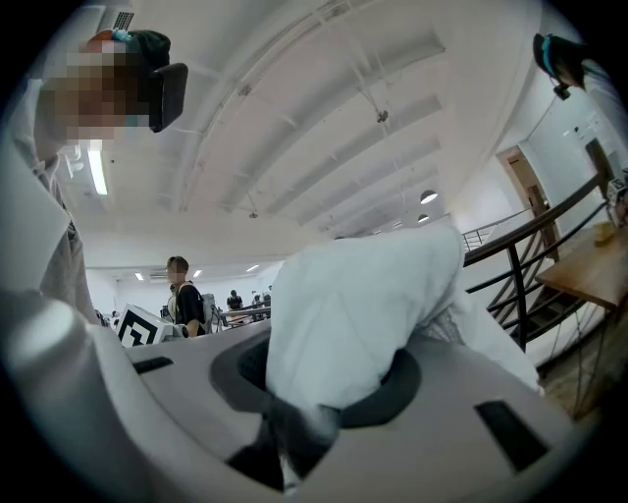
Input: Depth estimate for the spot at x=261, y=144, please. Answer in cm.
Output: 242 cm.
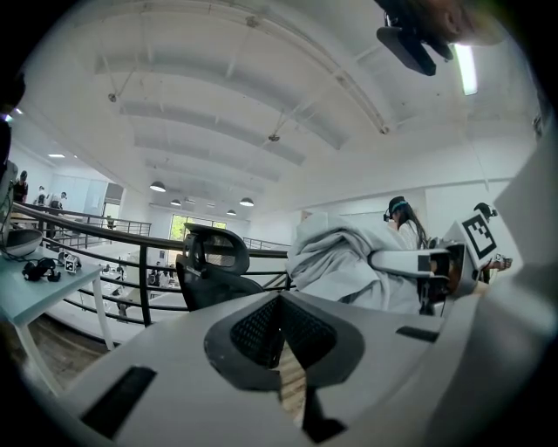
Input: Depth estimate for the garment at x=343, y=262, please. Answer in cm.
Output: 17 cm.
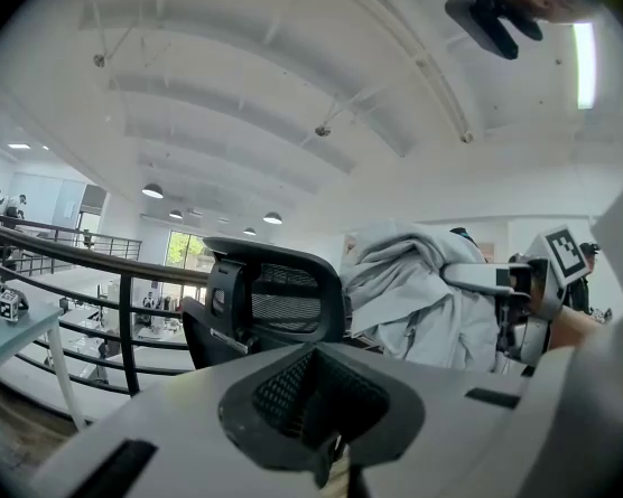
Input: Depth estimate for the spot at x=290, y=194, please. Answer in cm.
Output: 517 cm.
